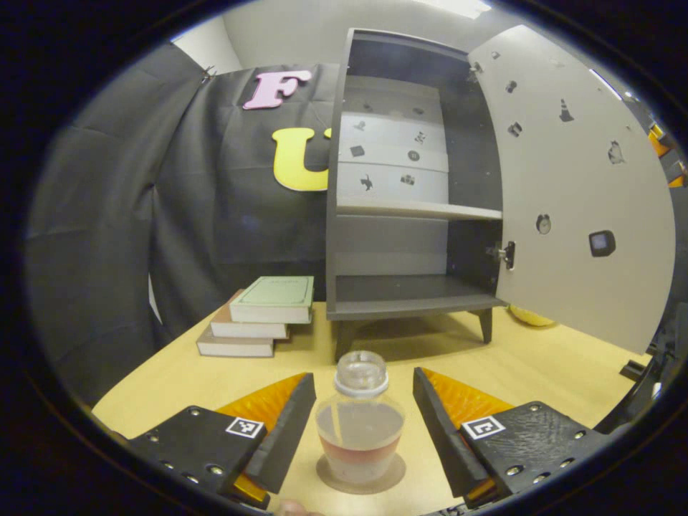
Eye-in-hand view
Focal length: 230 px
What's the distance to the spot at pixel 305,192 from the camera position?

32.2 inches

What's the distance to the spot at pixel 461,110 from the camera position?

20.3 inches

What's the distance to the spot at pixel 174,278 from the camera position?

29.1 inches

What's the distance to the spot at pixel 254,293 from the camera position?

21.3 inches

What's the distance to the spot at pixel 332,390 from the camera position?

13.5 inches

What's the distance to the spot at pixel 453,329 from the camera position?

22.6 inches

